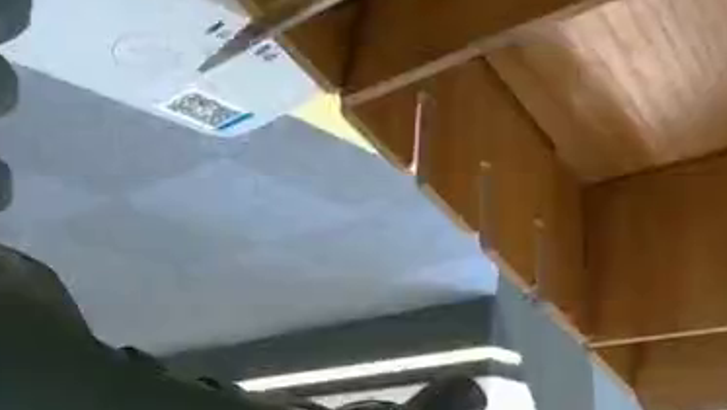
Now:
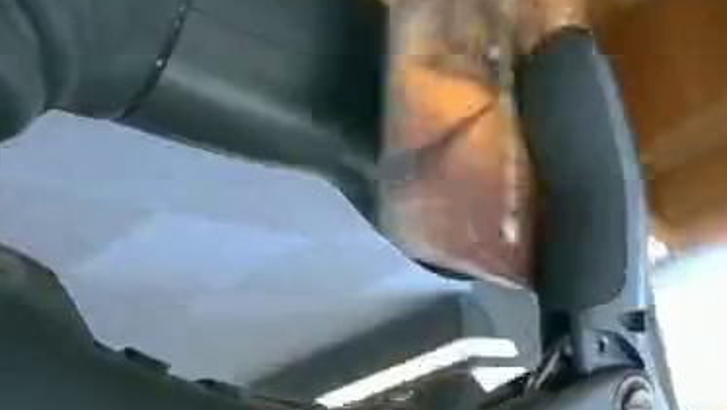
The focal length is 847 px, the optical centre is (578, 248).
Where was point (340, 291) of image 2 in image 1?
[377, 269]
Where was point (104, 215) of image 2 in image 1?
[169, 151]
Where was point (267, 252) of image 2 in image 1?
[316, 218]
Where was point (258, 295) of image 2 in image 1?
[298, 256]
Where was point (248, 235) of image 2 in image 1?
[300, 198]
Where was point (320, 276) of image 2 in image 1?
[361, 251]
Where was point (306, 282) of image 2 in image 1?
[347, 253]
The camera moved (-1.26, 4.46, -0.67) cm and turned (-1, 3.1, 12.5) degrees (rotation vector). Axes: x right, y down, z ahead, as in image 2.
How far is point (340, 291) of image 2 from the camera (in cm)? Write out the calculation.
Match in image 1: (377, 269)
Lens distortion: small
Without the rotation = (377, 269) rotated by (1, -3.1, -12.5) degrees = (336, 303)
Shift in y = 303 - 291 = 12 px
Pixels from centre = 303 - 248 = 55 px
Depth = (focal length · move down - pixels from centre · move ahead) / shift = (847 · 4.46 - 55 · (-0.67)) / 12 = (3777.62 - (-36.85)) / 12 = 3814.47 / 12 = 317.9 cm
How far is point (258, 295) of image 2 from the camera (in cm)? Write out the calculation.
Match in image 1: (298, 256)
Lens distortion: small
Without the rotation = (298, 256) rotated by (1, -3.1, -12.5) degrees = (254, 308)
Shift in y = 308 - 295 = 13 px
Pixels from centre = 308 - 248 = 60 px
Depth = (focal length · move down - pixels from centre · move ahead) / shift = (847 · 4.46 - 60 · (-0.67)) / 13 = (3777.62 - (-40.2)) / 13 = 3817.82 / 13 = 293.7 cm
